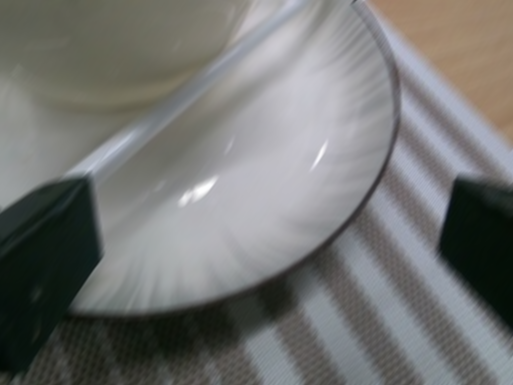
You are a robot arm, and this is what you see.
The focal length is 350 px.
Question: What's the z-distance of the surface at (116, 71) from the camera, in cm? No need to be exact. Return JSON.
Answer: {"estimate_cm": 9}

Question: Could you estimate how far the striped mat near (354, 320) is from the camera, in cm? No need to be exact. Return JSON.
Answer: {"estimate_cm": 12}

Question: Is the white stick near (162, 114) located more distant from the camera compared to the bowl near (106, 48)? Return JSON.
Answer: {"estimate": true}

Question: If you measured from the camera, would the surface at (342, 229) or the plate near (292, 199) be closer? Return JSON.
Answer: {"estimate": "surface at (342, 229)"}

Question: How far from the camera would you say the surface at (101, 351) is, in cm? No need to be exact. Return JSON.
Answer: {"estimate_cm": 10}

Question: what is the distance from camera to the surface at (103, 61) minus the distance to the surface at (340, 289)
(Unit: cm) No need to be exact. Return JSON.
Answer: {"estimate_cm": -3}

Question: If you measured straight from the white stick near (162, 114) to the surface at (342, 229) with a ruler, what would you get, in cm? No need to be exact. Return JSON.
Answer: {"estimate_cm": 7}

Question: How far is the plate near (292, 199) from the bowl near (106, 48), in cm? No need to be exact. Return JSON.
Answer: {"estimate_cm": 7}

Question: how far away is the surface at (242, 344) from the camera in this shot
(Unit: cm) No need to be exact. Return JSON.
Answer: {"estimate_cm": 11}

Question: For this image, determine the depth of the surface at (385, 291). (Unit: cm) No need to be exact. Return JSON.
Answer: {"estimate_cm": 12}

